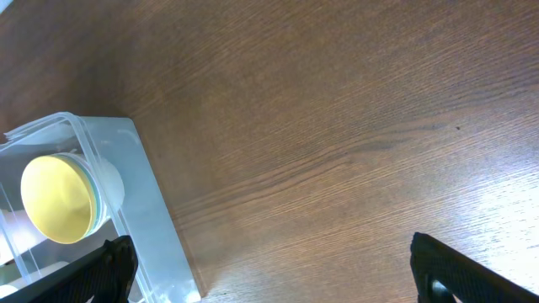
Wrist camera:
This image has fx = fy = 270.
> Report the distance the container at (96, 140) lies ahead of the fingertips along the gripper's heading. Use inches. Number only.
8.3
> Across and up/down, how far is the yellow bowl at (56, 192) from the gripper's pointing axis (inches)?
11.0 to the left; 5.0 down
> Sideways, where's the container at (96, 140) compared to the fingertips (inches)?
7.7 to the left
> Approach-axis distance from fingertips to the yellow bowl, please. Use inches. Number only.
9.0
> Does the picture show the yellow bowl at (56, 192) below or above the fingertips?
above
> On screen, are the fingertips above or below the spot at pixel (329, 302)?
above
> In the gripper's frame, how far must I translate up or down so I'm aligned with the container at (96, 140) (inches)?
1.8 down
